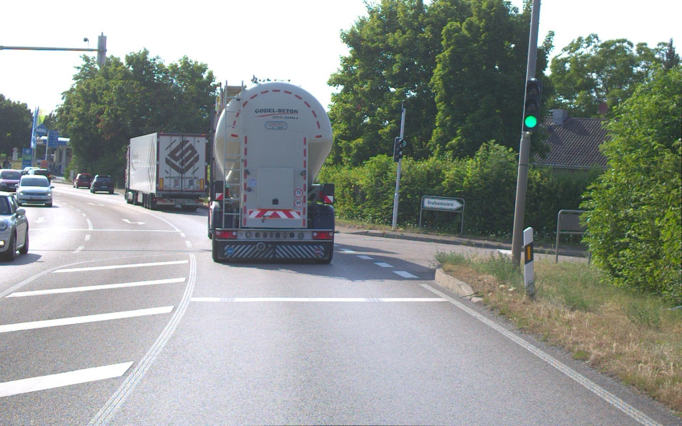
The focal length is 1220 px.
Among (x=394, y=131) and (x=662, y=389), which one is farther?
(x=394, y=131)

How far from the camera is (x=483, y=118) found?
46886 millimetres

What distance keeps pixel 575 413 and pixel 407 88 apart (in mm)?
43988

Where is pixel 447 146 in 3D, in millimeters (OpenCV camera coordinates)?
(4367, -2506, 49129)

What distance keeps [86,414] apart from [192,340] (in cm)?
405

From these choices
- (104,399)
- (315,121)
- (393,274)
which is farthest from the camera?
(315,121)

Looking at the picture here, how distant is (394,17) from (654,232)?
39.1m

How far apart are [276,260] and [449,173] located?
67.3 ft

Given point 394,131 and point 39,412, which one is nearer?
point 39,412

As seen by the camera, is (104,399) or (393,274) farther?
(393,274)

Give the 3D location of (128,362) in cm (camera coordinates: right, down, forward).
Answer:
(-186, 135, 1080)

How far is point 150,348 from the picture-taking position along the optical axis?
11.7 m

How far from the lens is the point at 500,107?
46868 mm

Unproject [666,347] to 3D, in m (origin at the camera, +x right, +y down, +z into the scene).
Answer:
(3.19, 1.34, 11.86)

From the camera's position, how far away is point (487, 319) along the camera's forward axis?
1472cm

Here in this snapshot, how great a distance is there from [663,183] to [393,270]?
19.9 ft

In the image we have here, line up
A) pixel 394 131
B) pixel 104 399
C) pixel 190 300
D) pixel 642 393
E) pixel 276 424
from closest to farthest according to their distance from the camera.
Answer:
pixel 276 424
pixel 104 399
pixel 642 393
pixel 190 300
pixel 394 131

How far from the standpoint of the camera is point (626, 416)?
8429mm

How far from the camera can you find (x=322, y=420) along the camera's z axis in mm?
8148

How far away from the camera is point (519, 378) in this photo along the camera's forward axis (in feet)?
33.3

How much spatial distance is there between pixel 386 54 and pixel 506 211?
14.6 metres

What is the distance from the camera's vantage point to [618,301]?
1721 cm

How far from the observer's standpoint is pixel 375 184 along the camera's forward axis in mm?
47206
